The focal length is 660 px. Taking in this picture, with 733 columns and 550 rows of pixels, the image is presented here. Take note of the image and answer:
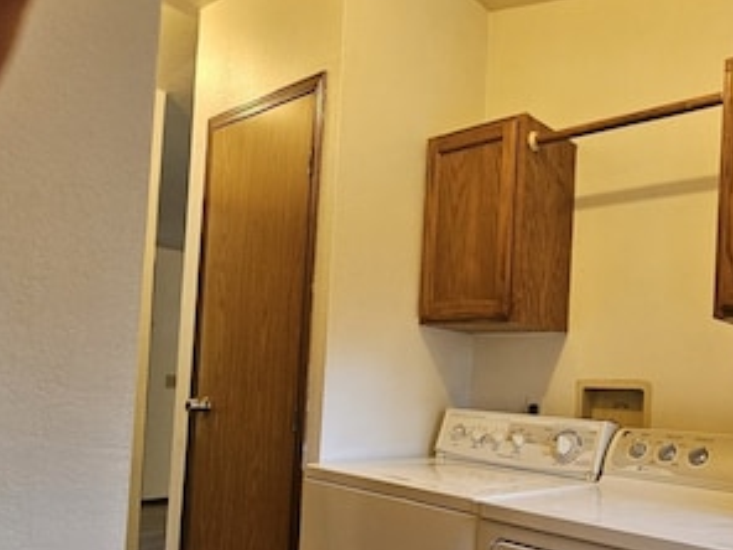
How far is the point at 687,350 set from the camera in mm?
1844

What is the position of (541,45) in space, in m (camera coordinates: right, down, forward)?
(0.66, -0.82, 2.51)

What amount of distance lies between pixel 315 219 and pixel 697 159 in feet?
3.88

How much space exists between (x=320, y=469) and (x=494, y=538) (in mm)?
696

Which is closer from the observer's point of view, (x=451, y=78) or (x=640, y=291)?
(x=640, y=291)

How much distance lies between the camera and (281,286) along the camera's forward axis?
90.5 inches

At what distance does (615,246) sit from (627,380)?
0.45 meters

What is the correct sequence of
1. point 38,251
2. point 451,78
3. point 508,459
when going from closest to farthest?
point 38,251, point 508,459, point 451,78

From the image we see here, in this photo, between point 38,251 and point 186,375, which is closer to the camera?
point 38,251

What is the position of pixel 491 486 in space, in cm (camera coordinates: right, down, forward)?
(32, 54, 160)

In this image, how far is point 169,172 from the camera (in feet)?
16.3

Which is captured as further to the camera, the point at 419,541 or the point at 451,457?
the point at 451,457

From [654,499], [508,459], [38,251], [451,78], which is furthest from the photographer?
[451,78]

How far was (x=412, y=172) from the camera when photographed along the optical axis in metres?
2.37

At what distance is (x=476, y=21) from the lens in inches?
105

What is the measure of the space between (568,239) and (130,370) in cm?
186

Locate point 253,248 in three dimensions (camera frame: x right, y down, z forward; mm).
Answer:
(-346, -66, 2459)

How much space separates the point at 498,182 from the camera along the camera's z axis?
2.12 m

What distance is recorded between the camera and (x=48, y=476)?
0.55m

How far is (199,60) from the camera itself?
2.92 m

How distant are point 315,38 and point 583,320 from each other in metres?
1.23

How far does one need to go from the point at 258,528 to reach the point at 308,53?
153 centimetres

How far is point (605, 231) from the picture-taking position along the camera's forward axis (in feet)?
7.02
